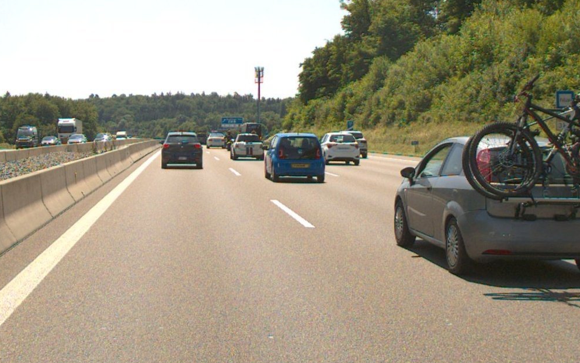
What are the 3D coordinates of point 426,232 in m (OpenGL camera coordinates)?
(1.68, -0.60, -11.94)

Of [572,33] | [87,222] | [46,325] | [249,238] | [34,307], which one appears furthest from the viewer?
[572,33]

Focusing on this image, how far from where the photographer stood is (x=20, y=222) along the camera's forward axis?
1304 cm

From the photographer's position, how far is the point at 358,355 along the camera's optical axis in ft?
21.5

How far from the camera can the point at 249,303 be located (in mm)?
8472

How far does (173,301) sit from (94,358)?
2.11 m

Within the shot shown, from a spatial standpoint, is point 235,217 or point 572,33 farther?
point 572,33

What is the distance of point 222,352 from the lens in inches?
258

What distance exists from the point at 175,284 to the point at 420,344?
3.15m

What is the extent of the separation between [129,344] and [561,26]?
2340 inches

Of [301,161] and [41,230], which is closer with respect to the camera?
[41,230]

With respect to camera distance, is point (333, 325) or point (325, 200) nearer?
point (333, 325)

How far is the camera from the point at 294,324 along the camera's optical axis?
7.61 meters

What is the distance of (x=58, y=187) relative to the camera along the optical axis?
58.6 feet

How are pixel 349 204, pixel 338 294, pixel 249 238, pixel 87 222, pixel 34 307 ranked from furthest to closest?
pixel 349 204, pixel 87 222, pixel 249 238, pixel 338 294, pixel 34 307

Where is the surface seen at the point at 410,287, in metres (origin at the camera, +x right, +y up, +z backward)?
(1.19, -1.00, -9.59)

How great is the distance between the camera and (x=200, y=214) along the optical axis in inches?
678

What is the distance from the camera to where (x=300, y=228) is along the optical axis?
49.1 ft

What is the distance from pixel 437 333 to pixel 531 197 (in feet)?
6.09

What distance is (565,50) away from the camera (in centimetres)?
6121

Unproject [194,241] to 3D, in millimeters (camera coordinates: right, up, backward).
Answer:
(-1319, -784, -13036)

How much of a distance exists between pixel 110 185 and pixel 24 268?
50.5 ft

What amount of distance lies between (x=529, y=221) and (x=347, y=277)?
1997mm
